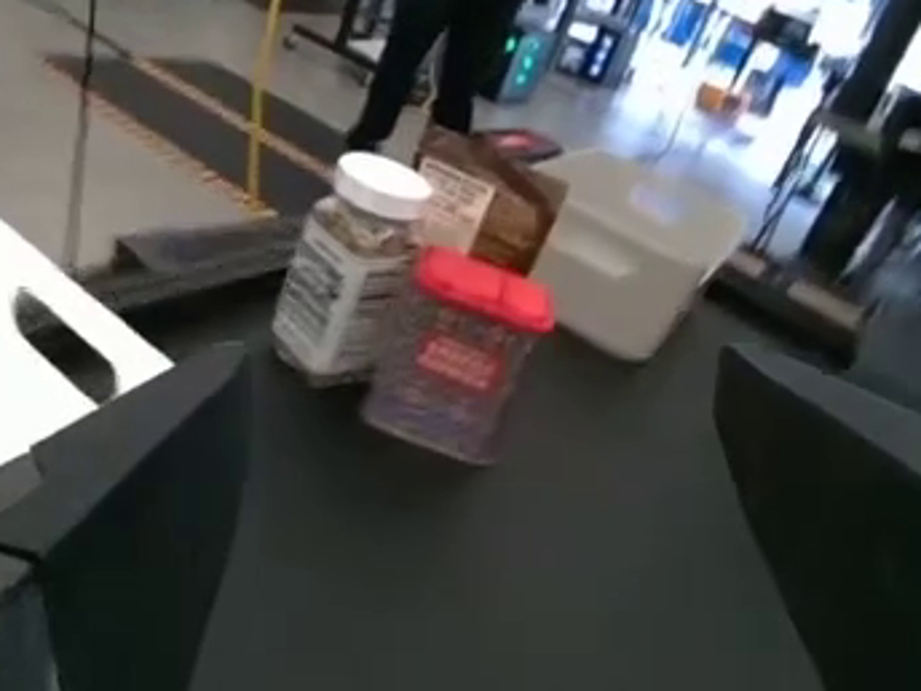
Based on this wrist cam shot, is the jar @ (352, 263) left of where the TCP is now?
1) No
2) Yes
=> 2) Yes
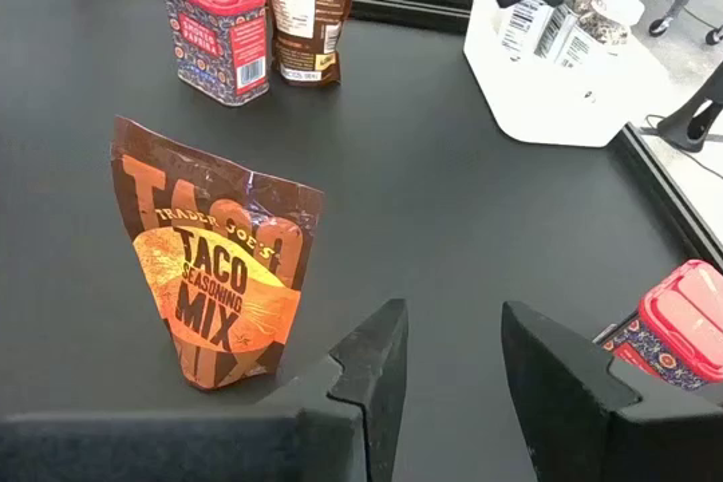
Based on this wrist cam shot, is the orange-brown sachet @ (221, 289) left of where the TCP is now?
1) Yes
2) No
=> 1) Yes
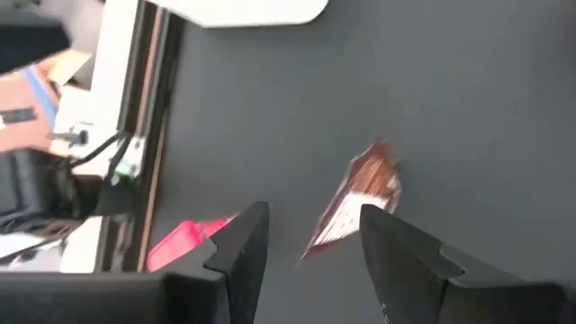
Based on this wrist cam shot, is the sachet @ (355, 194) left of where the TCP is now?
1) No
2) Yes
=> 1) No
